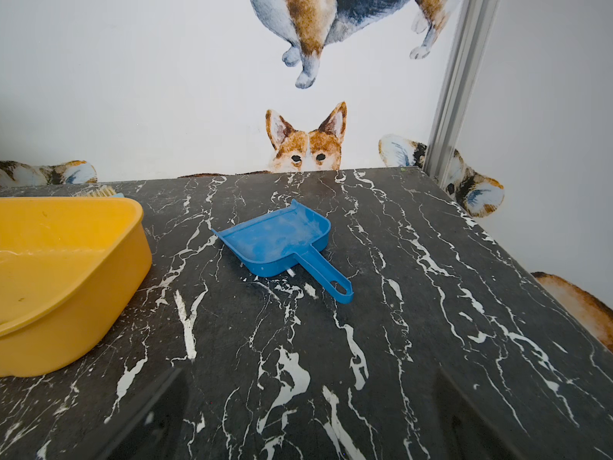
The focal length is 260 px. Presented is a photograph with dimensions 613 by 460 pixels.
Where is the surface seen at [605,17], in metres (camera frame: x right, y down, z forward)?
(0.291, -0.192, 0.248)

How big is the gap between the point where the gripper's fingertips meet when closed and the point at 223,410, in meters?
0.122

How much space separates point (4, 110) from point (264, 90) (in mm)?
431

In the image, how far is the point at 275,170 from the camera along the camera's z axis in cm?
51.3

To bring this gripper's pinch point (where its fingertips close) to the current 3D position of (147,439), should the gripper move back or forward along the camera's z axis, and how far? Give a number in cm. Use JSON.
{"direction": "back", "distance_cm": 2.0}

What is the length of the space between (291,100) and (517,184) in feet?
1.192

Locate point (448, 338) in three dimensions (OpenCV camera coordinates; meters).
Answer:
(0.121, 0.086, 0.216)

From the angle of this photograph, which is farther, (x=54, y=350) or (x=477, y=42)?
(x=477, y=42)

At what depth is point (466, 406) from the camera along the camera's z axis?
7.5 centimetres

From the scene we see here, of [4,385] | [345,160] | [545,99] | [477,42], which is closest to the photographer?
[4,385]

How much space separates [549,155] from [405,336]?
0.267m

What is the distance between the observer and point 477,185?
1.292 ft

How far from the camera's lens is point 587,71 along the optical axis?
10.13 inches

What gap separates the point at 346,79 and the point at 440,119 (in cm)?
17.9

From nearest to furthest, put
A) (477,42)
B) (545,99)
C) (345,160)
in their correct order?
(545,99)
(477,42)
(345,160)

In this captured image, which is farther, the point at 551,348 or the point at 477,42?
the point at 477,42

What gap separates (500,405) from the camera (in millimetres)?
175

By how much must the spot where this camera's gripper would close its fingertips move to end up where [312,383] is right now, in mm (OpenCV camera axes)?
(3, 55, 96)

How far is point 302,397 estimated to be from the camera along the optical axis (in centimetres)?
18.3

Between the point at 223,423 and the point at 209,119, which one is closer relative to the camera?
the point at 223,423

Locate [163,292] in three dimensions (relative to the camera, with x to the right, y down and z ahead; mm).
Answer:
(-145, 59, 264)

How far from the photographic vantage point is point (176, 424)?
89 millimetres

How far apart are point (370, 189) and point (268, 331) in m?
0.285

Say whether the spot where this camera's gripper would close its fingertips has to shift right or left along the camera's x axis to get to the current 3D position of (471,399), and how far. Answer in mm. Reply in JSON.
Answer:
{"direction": "right", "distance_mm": 45}

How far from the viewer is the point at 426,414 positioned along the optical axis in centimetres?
17.3

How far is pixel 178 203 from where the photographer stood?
1.328 ft

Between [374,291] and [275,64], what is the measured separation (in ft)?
1.231
